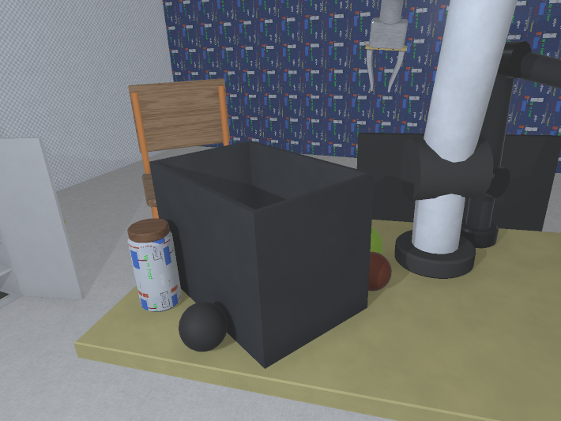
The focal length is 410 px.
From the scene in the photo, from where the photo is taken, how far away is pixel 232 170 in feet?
2.50

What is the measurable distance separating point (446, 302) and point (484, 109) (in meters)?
0.30

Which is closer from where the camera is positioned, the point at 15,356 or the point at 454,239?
the point at 454,239

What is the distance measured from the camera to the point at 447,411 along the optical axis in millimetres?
459

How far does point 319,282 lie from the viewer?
21.61 inches

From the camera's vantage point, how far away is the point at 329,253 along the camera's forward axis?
546 mm

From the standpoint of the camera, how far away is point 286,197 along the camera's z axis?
720 mm

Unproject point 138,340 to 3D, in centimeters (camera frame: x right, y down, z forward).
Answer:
(-20.6, 18.9, 58.9)

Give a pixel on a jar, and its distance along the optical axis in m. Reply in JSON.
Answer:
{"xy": [154, 264], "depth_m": 0.613}

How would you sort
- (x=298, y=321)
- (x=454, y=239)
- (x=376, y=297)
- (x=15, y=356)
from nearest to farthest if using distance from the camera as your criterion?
(x=298, y=321), (x=376, y=297), (x=454, y=239), (x=15, y=356)

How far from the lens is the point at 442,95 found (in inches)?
23.75

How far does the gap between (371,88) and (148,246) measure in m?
0.75

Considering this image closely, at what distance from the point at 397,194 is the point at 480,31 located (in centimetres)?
141.3

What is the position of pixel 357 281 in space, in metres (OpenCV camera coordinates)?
(0.114, 0.105, 0.604)

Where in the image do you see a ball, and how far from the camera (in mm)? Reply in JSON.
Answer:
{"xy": [202, 326], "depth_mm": 530}

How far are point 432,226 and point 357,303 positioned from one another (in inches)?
7.99

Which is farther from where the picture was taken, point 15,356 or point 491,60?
point 15,356

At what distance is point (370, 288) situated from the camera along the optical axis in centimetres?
65.9

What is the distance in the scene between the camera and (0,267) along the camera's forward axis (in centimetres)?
174.5
